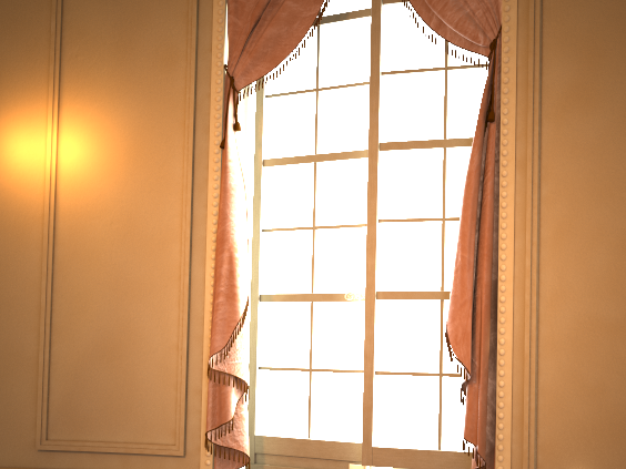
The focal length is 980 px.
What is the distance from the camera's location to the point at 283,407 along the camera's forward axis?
172 inches

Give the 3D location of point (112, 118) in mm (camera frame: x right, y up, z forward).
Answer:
(-904, 523, 4550)

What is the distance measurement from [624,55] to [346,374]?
1.75 m

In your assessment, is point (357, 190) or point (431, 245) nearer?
point (431, 245)

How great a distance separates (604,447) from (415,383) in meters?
0.93

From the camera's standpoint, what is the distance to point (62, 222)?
453cm

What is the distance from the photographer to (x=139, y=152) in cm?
450

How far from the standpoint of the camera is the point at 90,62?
4600mm

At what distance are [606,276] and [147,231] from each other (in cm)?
209

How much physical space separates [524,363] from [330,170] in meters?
1.36

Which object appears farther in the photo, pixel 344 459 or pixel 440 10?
pixel 344 459

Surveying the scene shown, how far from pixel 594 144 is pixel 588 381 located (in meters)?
0.82

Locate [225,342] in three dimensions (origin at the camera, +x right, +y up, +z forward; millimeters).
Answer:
(-362, -449, 4097)

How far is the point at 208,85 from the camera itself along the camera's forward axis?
4.44 metres

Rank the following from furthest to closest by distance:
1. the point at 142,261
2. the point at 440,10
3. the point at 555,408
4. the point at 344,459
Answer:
1. the point at 142,261
2. the point at 344,459
3. the point at 440,10
4. the point at 555,408

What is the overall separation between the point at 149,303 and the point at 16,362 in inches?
26.5

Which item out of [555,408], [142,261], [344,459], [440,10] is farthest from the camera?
[142,261]

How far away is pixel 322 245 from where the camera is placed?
436 cm

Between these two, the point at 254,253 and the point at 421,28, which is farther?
the point at 254,253

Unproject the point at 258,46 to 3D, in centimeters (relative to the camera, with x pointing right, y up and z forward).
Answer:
(-23, 81, 433)

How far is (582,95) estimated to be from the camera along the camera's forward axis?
3.44 m

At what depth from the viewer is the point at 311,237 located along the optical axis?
14.4 feet

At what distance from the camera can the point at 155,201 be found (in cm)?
445
